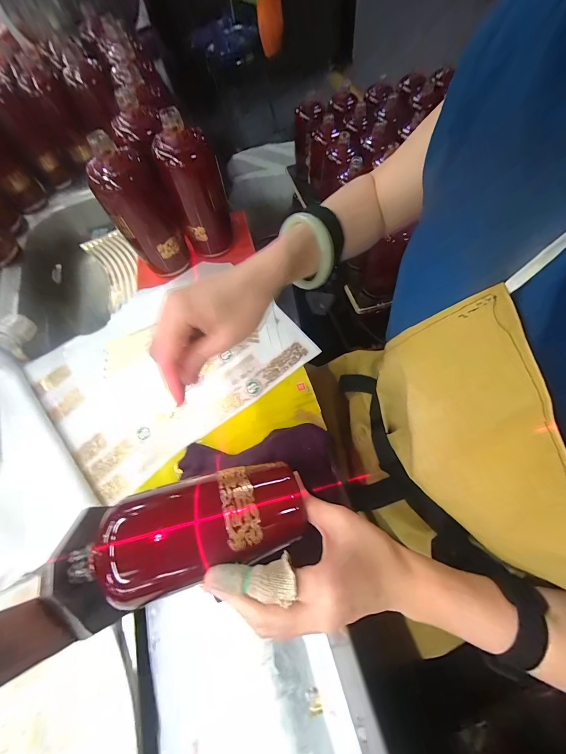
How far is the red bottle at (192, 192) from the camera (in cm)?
42.7
